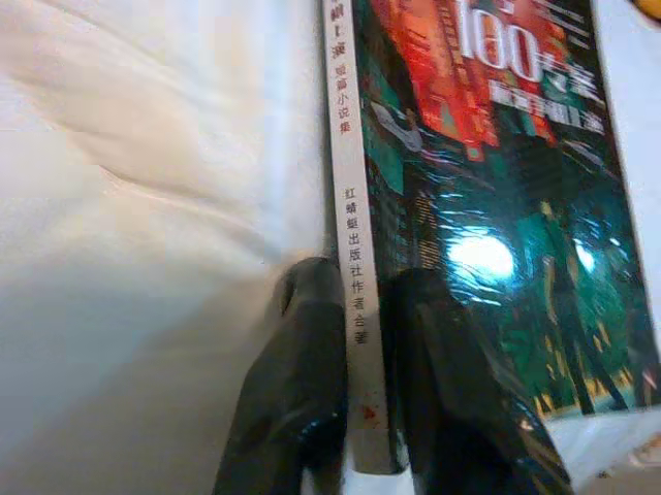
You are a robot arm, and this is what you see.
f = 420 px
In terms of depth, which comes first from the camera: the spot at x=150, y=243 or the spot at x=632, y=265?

The spot at x=150, y=243

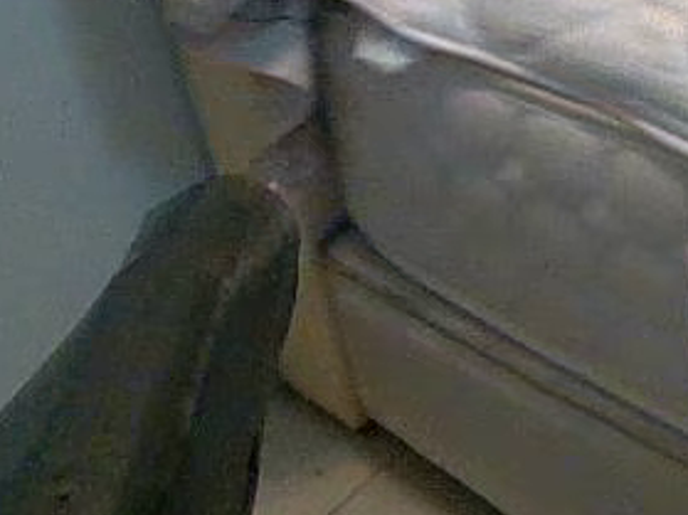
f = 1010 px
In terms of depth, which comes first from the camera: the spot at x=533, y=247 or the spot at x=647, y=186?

The spot at x=647, y=186

